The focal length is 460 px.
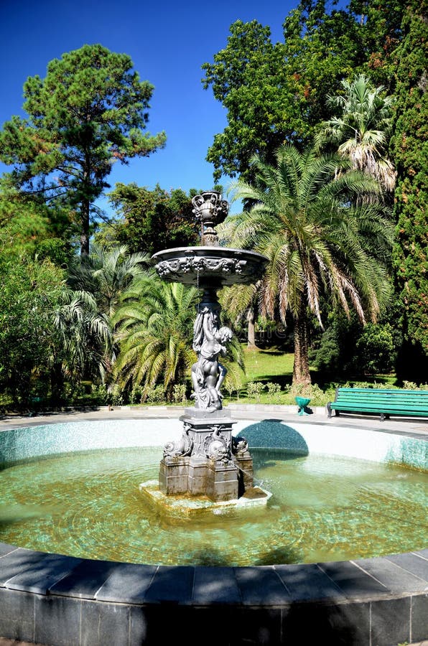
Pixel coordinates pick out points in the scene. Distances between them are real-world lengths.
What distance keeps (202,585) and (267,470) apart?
5.15m

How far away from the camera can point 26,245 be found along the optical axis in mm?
20500

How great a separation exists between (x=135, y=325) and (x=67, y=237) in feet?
44.0

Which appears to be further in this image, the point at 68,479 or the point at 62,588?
the point at 68,479

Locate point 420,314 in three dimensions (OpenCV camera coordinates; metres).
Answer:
(6.92, -0.30, 15.37)

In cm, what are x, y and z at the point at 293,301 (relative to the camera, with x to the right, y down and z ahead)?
(269, -74, 1556)

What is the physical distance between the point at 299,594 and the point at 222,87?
32.7m

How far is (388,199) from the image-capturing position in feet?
79.0

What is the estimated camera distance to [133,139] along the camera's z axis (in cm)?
2883

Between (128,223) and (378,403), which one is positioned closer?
(378,403)

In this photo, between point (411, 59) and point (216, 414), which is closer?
point (216, 414)

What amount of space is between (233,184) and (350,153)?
7.28 meters

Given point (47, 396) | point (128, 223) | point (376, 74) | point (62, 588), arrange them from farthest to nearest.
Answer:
point (128, 223), point (376, 74), point (47, 396), point (62, 588)

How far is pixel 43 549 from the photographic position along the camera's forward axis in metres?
4.43

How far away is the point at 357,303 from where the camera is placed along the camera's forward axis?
52.3ft

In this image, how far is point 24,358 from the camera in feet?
42.1

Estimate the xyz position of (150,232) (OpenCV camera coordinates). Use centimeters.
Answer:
(-445, -637, 3216)

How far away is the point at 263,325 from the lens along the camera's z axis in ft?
75.0

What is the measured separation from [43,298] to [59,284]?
2442 millimetres

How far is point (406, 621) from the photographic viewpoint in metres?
2.85

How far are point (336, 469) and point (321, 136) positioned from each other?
1884cm

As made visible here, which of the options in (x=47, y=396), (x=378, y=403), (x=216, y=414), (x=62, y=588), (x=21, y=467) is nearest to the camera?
(x=62, y=588)

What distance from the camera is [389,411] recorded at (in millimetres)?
11438
